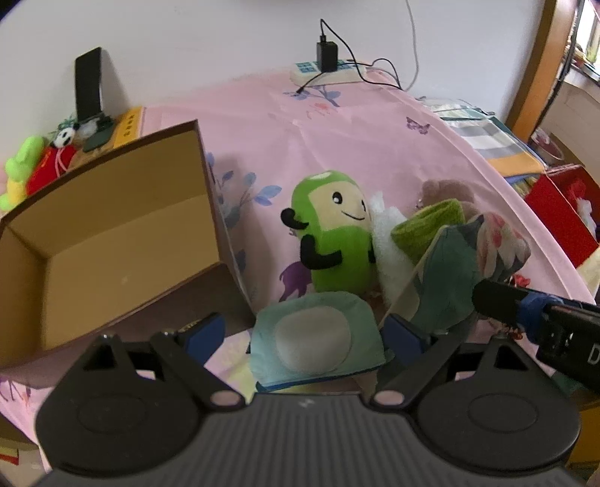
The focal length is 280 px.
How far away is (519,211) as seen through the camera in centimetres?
31.6

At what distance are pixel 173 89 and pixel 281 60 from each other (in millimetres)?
255

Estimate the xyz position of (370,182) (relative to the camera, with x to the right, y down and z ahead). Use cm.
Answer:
(7.0, -7.4, 30.3)

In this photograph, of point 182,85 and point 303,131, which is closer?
point 303,131

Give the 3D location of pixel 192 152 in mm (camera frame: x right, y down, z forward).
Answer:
(-119, -100, 261)

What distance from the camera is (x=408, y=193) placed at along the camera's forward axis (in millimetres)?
299

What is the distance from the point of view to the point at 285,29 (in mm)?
474

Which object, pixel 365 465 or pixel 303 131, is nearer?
pixel 365 465

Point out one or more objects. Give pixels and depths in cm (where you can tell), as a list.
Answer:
- phone stand (88,86)
- pink sheet (356,124): 37.6 cm
- green towel (428,225): 19.0 cm
- green plush toy (338,232): 22.5 cm
- power strip (344,76): 48.1 cm

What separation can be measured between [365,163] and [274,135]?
0.135 metres

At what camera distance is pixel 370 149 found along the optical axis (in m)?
0.339

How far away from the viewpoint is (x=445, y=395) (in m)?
0.053

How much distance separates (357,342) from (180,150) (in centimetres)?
24.7

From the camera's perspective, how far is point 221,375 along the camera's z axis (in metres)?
0.218

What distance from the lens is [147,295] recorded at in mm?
232

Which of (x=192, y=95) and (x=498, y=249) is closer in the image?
(x=498, y=249)

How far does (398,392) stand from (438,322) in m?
0.139

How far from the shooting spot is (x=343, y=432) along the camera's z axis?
47 millimetres
